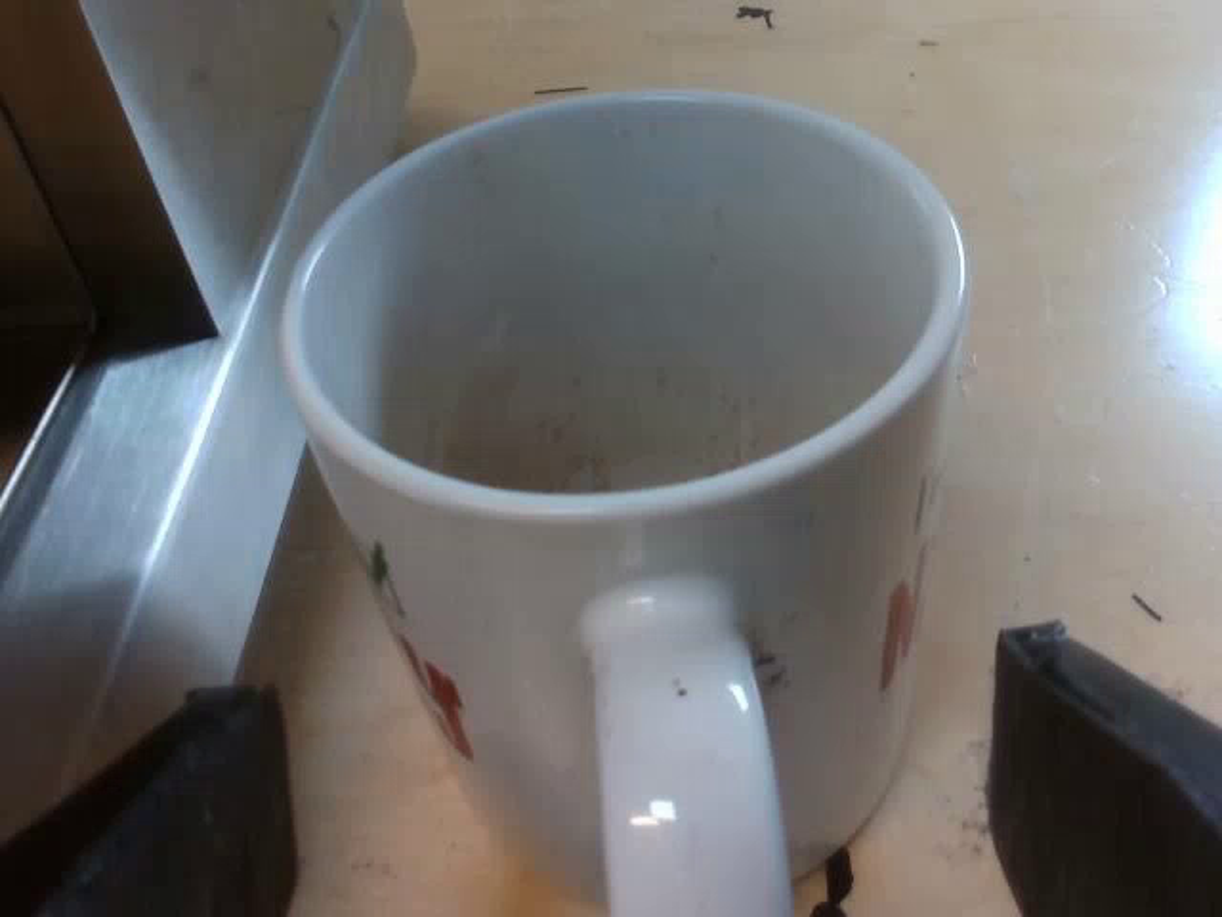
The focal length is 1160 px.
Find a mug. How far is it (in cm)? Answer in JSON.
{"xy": [621, 344], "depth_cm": 19.4}
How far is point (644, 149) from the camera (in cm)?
17.2
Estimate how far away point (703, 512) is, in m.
0.117
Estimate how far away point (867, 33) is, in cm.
37.1
